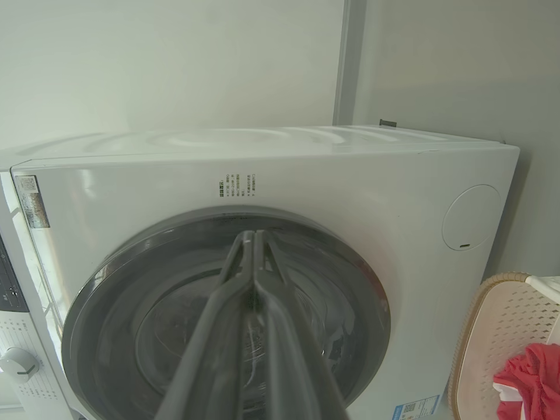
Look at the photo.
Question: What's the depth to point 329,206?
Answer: around 404 mm

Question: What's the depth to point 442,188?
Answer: around 436 mm

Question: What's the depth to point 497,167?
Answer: around 447 mm

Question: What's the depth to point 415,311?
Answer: around 505 mm

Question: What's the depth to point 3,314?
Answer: around 390 mm

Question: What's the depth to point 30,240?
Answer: around 350 mm

